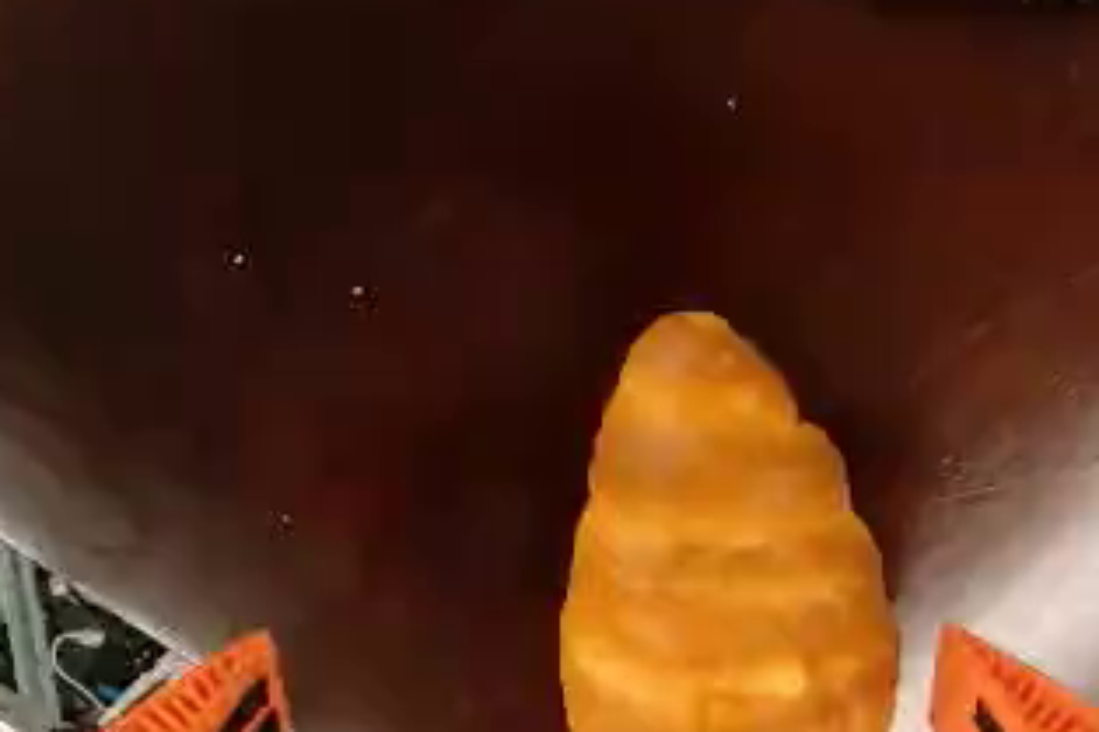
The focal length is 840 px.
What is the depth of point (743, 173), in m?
0.16
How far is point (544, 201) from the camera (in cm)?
16.3
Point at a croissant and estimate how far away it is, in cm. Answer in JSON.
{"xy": [726, 628], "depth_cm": 14.8}
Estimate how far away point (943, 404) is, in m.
0.17
